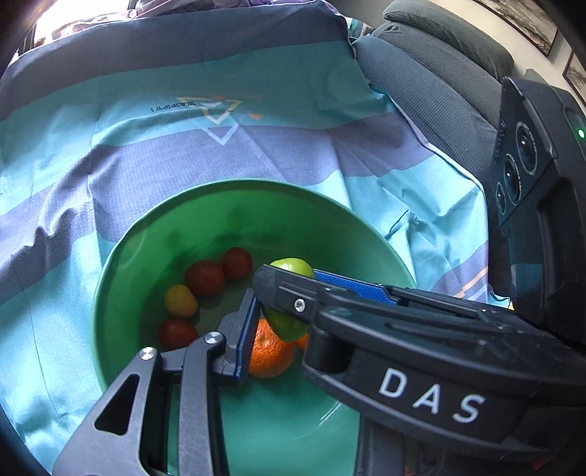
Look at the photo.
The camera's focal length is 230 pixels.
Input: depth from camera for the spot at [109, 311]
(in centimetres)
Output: 8.4
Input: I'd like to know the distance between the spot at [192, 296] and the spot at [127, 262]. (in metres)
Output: 0.059
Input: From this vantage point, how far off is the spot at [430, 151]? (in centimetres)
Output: 45.0
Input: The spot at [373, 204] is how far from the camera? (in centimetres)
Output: 35.3
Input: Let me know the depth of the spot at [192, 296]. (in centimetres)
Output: 15.2
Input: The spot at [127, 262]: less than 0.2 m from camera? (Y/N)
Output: Y
